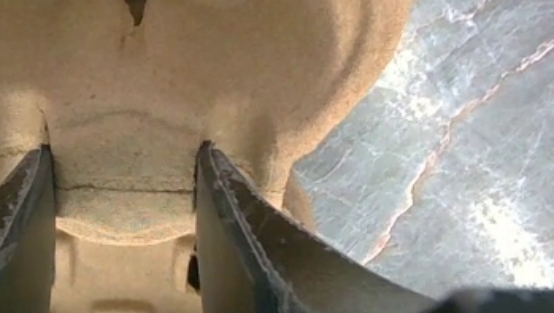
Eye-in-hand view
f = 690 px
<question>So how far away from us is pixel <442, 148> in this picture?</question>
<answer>About 25.3 cm from the camera.</answer>
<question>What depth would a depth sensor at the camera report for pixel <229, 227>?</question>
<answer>Close to 10.1 cm.</answer>
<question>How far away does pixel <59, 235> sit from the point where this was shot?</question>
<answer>I'd estimate 15.4 cm.</answer>
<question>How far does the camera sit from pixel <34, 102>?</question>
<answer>Somewhere near 13.8 cm.</answer>
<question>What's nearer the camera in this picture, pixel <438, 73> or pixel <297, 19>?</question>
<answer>Pixel <297, 19>, it seems.</answer>
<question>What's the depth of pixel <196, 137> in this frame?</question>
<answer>About 14.4 cm from the camera.</answer>
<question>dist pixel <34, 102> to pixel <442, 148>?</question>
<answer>15.7 cm</answer>
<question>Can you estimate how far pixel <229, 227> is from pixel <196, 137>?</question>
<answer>About 4.7 cm.</answer>
